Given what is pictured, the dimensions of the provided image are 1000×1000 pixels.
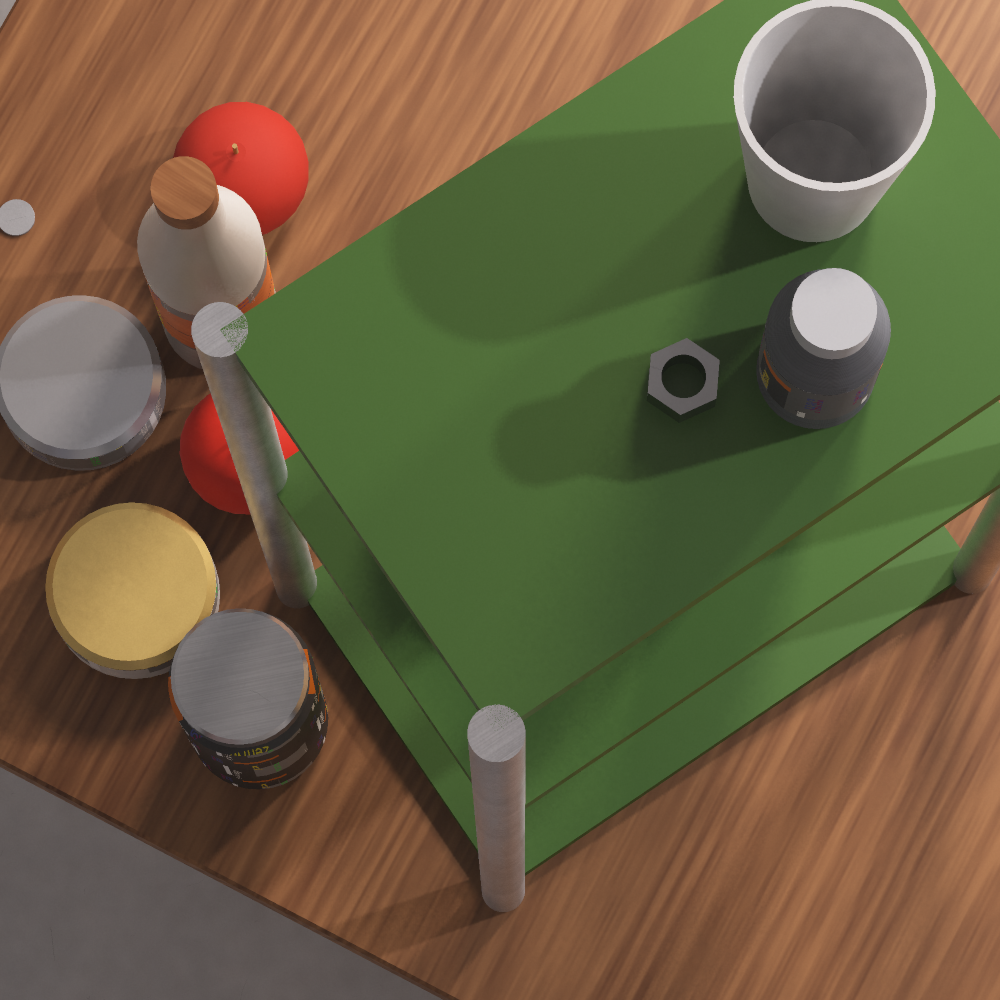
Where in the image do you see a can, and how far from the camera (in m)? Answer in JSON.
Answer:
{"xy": [80, 383], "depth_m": 1.997}

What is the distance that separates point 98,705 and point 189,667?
15.3cm

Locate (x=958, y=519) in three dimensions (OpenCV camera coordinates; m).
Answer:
(0.232, 0.010, 2.015)

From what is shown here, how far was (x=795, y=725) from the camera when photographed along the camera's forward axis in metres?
1.994

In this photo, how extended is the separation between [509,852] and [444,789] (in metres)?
0.238

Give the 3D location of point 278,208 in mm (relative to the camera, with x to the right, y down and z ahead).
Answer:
(-112, -147, 2003)

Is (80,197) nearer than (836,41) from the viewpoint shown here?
No

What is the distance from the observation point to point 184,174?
5.955 feet

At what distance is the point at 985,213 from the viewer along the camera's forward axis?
1504 millimetres

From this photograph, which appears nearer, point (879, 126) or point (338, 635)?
point (879, 126)

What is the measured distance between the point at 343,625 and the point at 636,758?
0.161m

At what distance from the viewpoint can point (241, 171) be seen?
78.34 inches

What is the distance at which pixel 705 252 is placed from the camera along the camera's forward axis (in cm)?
150.2

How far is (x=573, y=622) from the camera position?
4.832 ft

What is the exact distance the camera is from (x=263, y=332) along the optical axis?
1.496 m

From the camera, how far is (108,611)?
1.973 metres

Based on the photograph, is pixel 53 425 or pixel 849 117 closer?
pixel 849 117

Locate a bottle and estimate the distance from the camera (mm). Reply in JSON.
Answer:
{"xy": [822, 348], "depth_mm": 1400}

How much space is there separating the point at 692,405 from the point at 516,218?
101 millimetres
